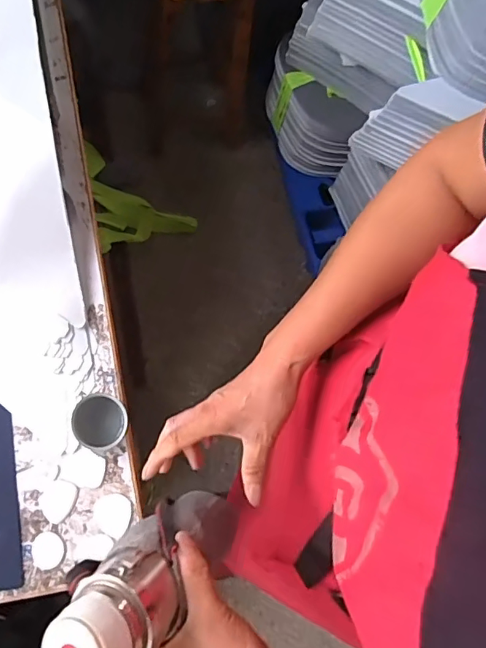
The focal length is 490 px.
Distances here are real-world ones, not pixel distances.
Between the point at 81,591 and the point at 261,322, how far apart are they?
119.5 centimetres

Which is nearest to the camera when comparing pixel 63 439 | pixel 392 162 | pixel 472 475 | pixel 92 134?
pixel 472 475

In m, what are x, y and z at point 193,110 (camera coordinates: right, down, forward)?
(-0.188, -0.731, 1.583)

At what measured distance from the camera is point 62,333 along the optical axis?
584mm

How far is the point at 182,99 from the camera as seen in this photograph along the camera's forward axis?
1549mm

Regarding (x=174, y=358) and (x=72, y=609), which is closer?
(x=72, y=609)

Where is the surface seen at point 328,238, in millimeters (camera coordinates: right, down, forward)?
(208, -247, 1400)

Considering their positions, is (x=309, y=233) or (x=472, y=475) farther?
(x=309, y=233)

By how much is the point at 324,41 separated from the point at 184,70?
577 mm

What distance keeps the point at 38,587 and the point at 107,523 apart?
3.98 inches

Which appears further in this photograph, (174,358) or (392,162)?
(174,358)

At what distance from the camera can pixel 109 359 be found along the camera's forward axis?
1.982ft

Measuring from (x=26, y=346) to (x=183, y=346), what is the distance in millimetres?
835

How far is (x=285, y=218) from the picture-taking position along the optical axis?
1.580 meters

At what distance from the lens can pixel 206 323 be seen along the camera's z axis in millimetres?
1444

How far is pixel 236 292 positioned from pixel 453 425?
1214mm

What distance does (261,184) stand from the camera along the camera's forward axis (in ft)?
5.158

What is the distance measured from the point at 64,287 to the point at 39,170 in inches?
7.72

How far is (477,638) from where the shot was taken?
0.896 feet

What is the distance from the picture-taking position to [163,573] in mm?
382

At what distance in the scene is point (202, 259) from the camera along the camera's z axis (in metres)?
1.456

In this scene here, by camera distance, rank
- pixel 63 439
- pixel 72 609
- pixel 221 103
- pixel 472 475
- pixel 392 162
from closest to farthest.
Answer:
pixel 472 475 < pixel 72 609 < pixel 63 439 < pixel 392 162 < pixel 221 103

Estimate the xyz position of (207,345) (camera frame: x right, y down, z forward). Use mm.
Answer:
(-129, 53, 1439)
